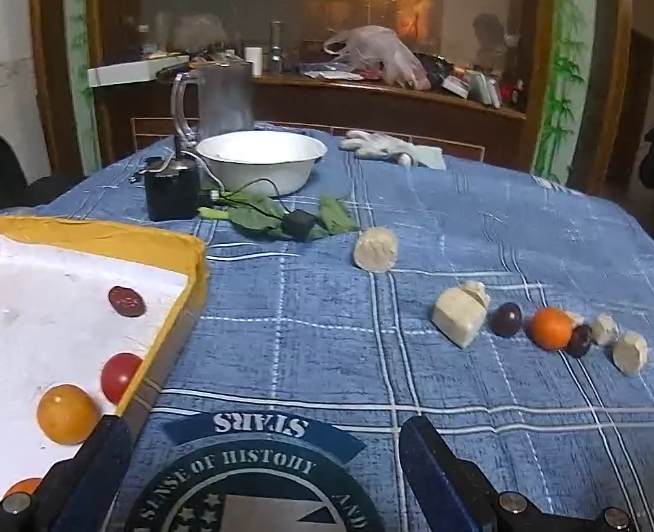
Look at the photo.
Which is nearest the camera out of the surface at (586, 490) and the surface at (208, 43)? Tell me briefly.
the surface at (586, 490)
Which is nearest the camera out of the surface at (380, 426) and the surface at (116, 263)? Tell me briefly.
the surface at (380, 426)
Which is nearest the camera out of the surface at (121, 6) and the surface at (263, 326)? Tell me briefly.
the surface at (263, 326)
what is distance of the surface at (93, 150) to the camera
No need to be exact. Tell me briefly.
About 1.24 m.
